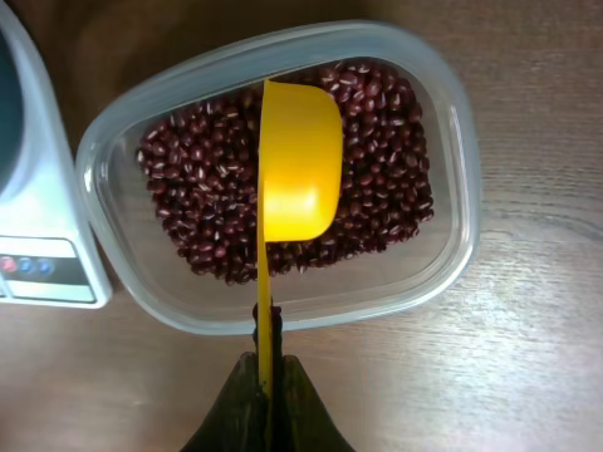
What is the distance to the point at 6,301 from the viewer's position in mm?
283

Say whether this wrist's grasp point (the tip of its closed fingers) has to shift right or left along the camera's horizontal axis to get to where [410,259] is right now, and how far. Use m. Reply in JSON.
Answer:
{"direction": "right", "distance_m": 0.071}

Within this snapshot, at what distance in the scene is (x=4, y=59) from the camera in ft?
0.530

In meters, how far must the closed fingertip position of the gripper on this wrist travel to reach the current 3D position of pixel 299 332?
0.193

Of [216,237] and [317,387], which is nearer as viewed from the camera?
[216,237]

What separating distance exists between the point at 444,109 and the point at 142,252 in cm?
15.1

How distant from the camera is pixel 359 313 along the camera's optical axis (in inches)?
10.39

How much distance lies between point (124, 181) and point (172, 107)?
0.050m

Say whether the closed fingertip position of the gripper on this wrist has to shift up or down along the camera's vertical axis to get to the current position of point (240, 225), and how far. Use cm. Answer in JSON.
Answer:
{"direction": "up", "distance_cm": 3.5}

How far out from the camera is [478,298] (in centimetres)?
25.8

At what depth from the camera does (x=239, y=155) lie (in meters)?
0.187

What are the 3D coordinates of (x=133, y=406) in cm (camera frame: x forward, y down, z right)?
(34.1, 15.5, -14.4)

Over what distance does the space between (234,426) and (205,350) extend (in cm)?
25.7

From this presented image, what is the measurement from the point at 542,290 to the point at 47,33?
31.7cm

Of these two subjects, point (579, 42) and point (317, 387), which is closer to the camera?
point (579, 42)

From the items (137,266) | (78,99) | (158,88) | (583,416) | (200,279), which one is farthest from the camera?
(583,416)

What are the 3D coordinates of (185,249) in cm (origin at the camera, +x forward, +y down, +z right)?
(21.2, 1.2, -6.2)

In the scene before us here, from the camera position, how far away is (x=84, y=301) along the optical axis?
0.895ft

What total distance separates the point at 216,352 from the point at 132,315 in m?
0.068

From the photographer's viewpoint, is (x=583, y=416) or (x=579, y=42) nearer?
(x=579, y=42)

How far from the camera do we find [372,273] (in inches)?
10.12

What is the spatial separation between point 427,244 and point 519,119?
80mm

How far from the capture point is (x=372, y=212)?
19.8 cm

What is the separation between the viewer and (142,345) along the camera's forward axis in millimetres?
307

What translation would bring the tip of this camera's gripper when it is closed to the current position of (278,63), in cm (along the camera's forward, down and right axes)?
(6.6, -9.9, -0.3)

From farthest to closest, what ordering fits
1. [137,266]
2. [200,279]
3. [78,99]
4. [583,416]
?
[583,416], [200,279], [78,99], [137,266]

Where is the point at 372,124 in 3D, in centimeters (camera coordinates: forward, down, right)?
(18.0, -4.4, 3.1)
